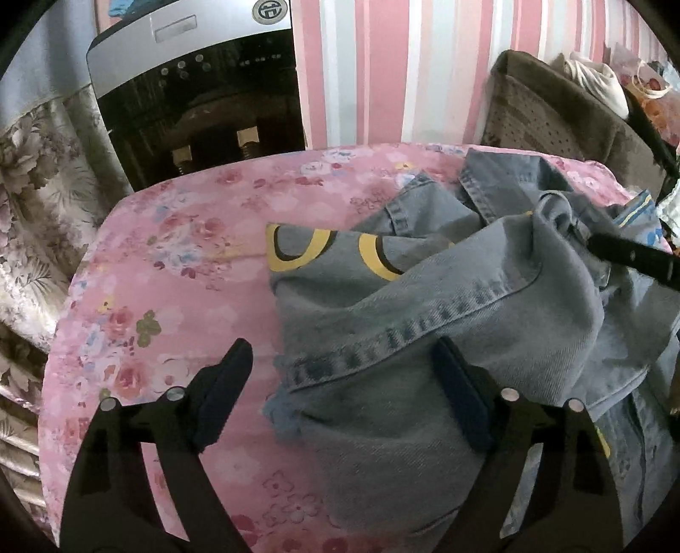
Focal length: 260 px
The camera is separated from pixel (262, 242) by 8.2 inches.
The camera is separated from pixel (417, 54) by 20.7 inches.
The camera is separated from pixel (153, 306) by 6.7 inches.
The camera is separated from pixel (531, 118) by 20.2 inches.
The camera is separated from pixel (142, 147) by 12.9 inches.
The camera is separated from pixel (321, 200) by 9.4 inches.
